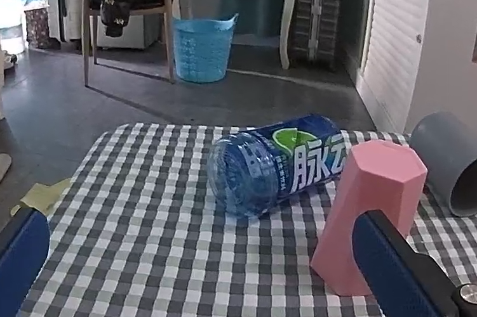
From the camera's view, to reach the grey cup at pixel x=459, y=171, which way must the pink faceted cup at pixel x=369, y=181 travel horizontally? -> right
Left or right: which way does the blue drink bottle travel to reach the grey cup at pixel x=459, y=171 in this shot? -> right
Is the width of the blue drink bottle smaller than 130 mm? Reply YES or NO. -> YES
